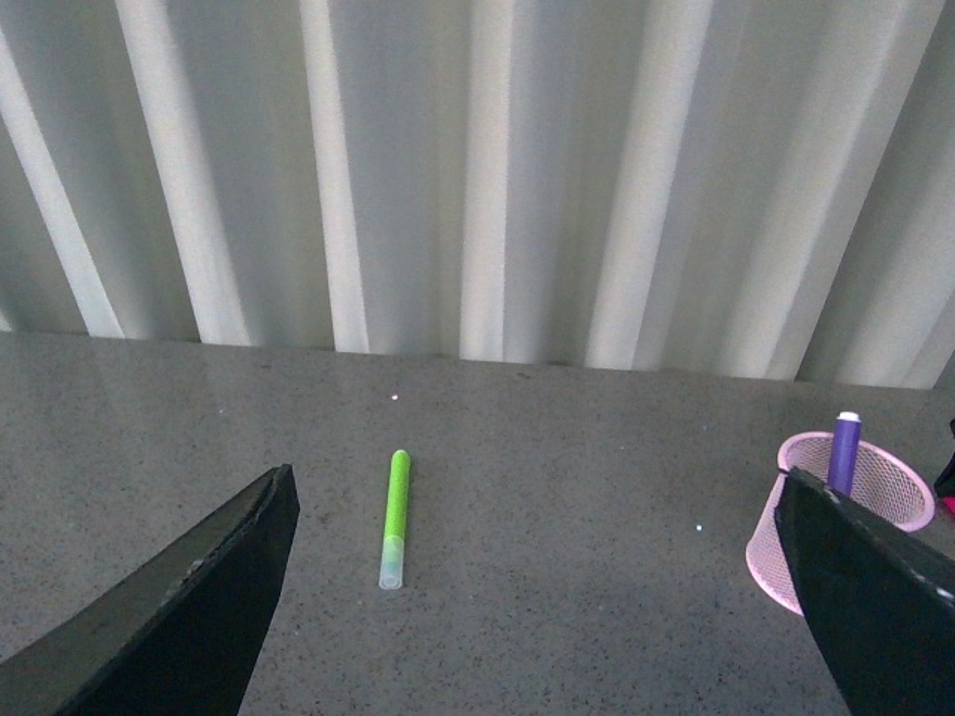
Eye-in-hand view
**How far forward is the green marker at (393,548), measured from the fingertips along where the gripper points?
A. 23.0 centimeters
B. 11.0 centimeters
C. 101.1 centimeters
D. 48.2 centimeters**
A

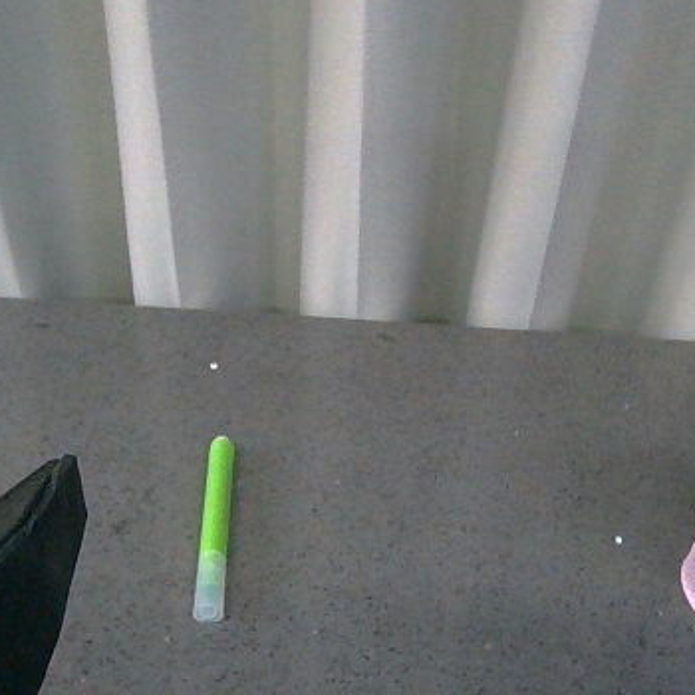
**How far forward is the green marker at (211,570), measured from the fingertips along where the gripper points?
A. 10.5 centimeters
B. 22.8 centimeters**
B

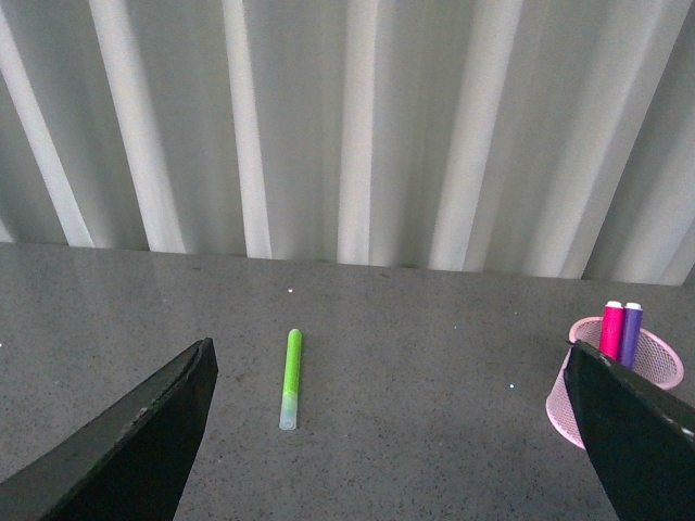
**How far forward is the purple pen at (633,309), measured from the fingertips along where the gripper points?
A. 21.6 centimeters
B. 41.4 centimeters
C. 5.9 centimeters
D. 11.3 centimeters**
A

